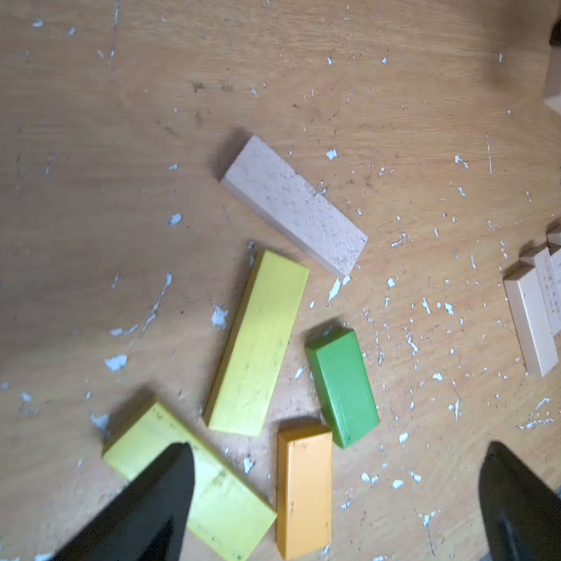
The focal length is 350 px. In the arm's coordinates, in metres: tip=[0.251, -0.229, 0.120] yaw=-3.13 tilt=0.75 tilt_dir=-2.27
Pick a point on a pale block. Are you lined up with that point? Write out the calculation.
Pale block: pixel (293, 204)
Going straight down, the gripper lands at: (229, 382)
Gap right in the image ≈ 0.033 m
Gap up in the image ≈ 0.089 m
Image right, in the arm's axes = (cos(yaw), sin(yaw)) = (cos(-3.13), sin(-3.13)) = (-1.000, -0.012)
Image up, in the arm's axes = (-sin(yaw), cos(yaw)) = (0.012, -1.000)
Move = gap right × image right + gap up × image up = 0.033 × (-1.000, -0.012) + 0.089 × (0.012, -1.000) = (-0.032, -0.089) m
Target = tip + move = (0.251, -0.229) + (-0.032, -0.089) = (0.219, -0.318) m
Distance to move = √((-0.032)² + (-0.089)²) = 0.095 m
Lined up (within 0.02 m)? 0.095 ≥ 0.02, so no
